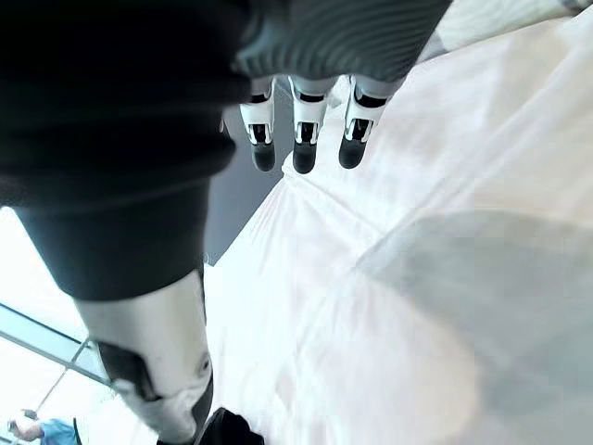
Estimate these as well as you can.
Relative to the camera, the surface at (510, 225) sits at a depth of 8.3in.
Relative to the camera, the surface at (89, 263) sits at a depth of 2.4in.
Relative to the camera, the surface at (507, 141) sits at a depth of 9.9in.
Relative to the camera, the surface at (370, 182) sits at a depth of 16.3in.
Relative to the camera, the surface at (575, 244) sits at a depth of 6.9in.
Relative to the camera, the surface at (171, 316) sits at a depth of 3.1in.
